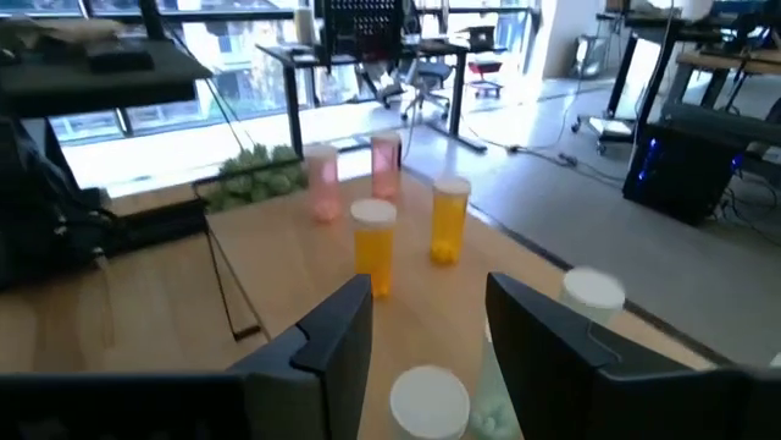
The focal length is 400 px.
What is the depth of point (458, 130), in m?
3.43
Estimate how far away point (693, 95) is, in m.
2.85
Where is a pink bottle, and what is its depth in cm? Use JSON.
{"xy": [321, 153], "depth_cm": 30.1}
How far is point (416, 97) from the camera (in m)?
3.87
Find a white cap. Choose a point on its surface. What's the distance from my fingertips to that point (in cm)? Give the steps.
Where the fingertips would meet: pixel (436, 287), depth ≈ 10.9 cm
White cap: pixel (430, 397), depth ≈ 12.7 cm
Ahead = object depth − fingertip depth = 12.7 − 10.9 = 1.8 cm
Right of the fingertips ≈ 0.0 cm
Down from the fingertips ≈ 3.9 cm
Straight-line distance = √(ahead² + right² + down²) = √(1.8² + 0.0² + 3.9²) = 4.3 cm
